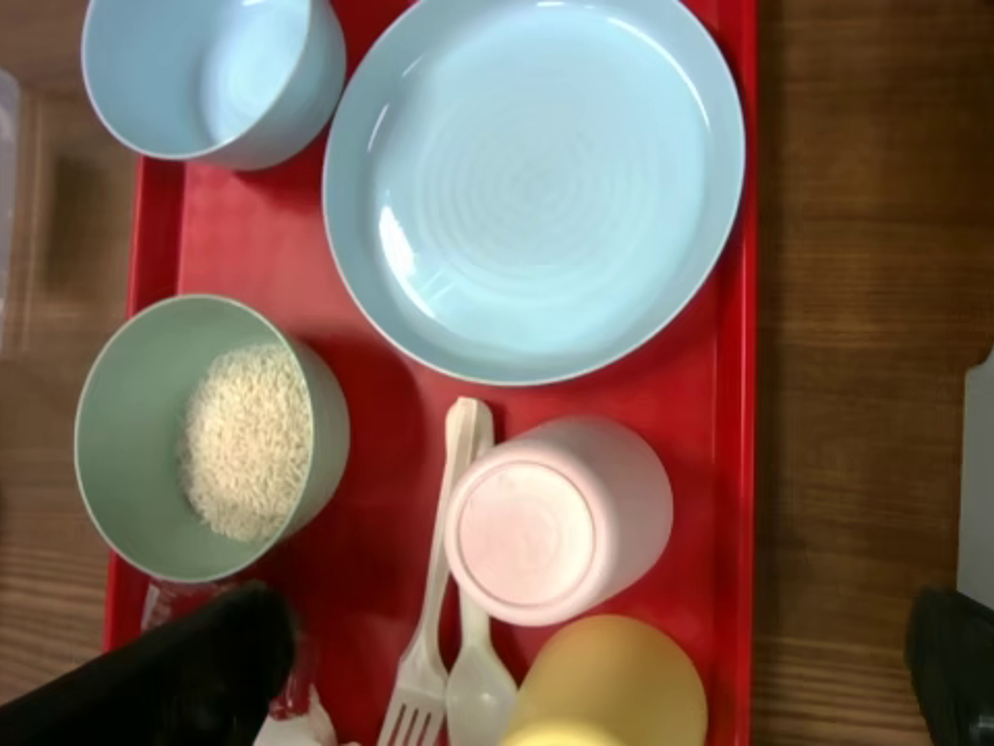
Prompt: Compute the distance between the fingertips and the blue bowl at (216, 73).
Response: 36.6 centimetres

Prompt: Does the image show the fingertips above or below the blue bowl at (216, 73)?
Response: below

